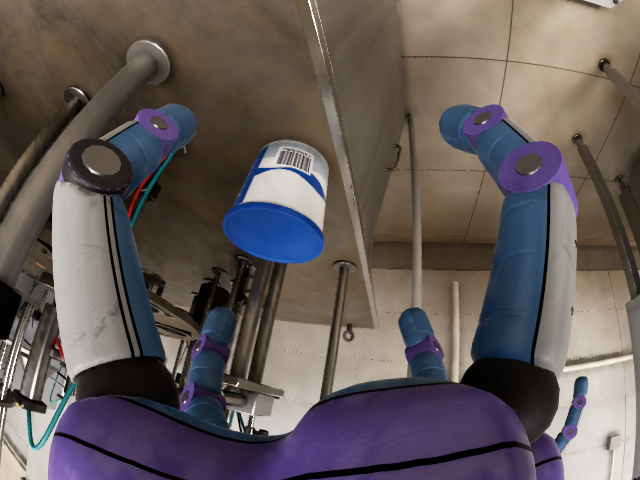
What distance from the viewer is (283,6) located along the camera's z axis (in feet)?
0.776

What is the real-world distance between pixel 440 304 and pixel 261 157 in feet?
5.383

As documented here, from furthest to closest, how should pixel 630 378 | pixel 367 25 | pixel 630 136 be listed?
pixel 630 378, pixel 630 136, pixel 367 25

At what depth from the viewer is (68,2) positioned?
8.07 inches

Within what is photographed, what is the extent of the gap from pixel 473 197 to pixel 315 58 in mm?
1486

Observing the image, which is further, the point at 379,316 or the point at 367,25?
the point at 379,316

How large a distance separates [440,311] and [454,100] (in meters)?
1.193

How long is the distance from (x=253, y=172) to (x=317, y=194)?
0.086 meters

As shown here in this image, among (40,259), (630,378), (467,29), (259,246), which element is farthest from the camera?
(630,378)

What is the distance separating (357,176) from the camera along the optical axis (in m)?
0.674

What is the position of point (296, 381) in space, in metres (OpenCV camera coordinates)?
(-0.138, 0.831, 1.672)

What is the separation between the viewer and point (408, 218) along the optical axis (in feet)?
5.831

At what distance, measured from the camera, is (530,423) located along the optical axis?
0.130 ft

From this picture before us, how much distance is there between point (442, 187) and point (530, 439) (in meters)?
1.607

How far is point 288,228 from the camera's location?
351mm

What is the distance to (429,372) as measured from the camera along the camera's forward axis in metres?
0.162

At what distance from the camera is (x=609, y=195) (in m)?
0.810

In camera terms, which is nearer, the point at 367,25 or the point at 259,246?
the point at 259,246

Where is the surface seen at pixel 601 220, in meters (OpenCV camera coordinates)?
(1.813, -0.126, 1.389)

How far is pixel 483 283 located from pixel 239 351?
5.690 feet

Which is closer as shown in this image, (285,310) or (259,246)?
(259,246)

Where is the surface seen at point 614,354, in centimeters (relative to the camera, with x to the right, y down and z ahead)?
(187.4, 72.9, 121.3)

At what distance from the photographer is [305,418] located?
0.034 m
